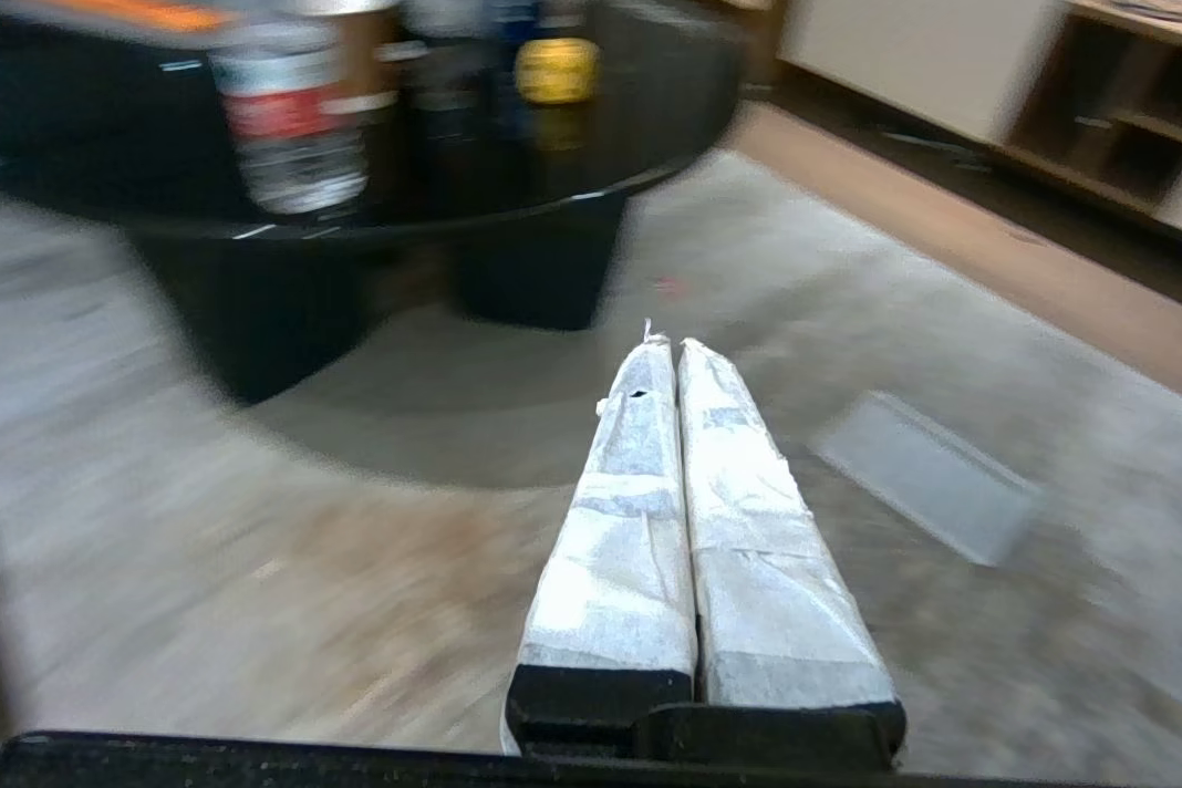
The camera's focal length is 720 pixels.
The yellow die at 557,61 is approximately 0.080 meters in width.
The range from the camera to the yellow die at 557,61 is 0.698 meters.
